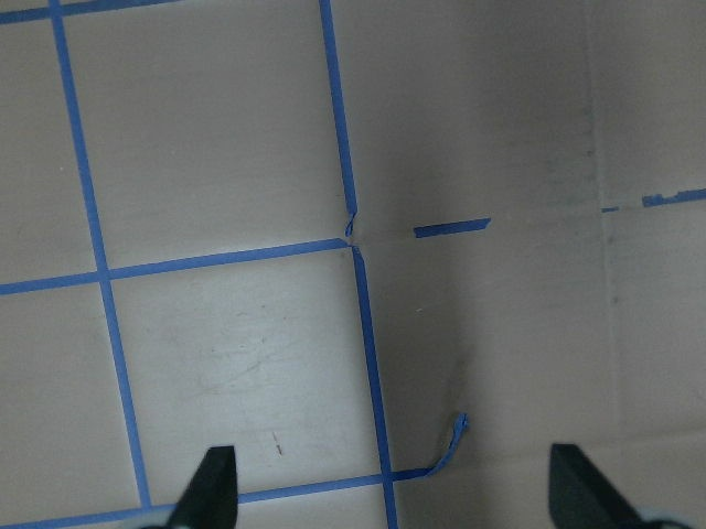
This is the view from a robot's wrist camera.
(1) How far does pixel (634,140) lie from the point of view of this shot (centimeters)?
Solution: 48.8 cm
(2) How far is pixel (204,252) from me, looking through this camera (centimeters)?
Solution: 48.4 cm
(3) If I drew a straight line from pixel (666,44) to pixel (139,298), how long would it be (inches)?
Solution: 21.8 in
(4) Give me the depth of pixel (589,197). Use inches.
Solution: 19.4 in
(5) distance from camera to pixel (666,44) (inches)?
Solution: 18.9 in
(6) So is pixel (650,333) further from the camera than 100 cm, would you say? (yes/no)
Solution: no
